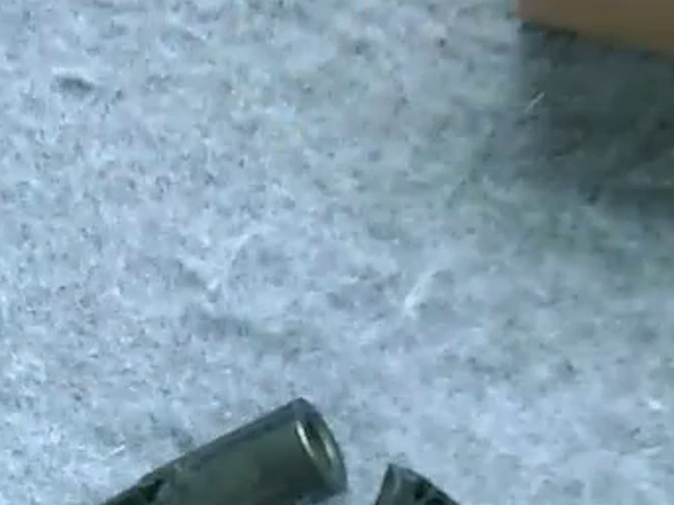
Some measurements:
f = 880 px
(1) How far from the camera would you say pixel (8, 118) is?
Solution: 0.191 m.
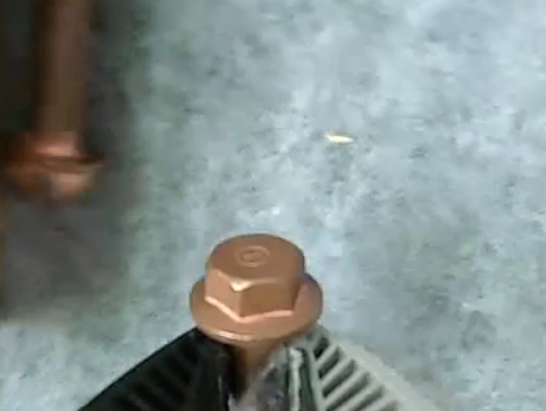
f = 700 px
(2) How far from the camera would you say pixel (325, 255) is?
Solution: 0.145 m.
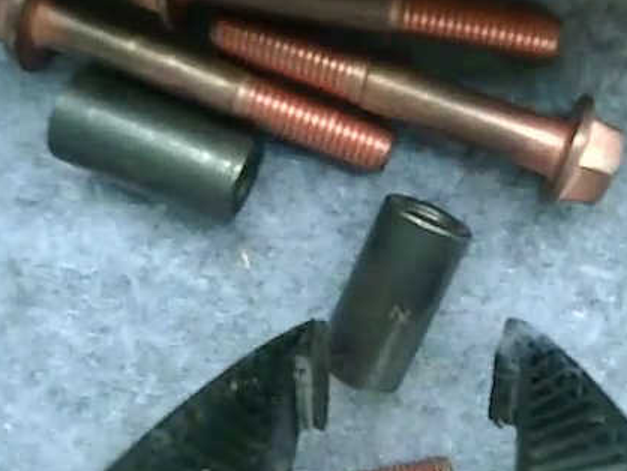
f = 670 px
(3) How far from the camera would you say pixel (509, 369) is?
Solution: 0.110 m.
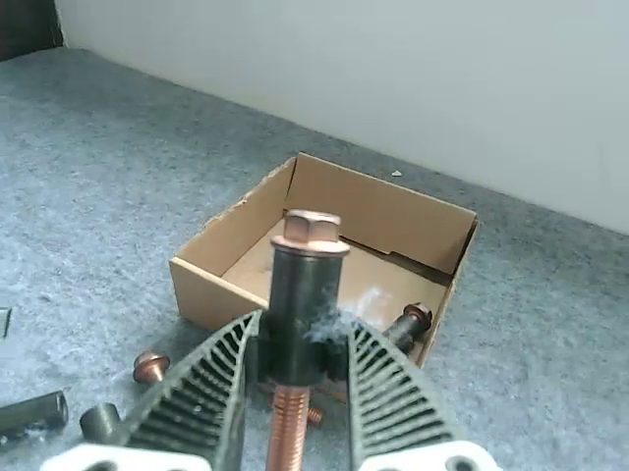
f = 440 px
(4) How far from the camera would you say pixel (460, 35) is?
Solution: 0.392 m.
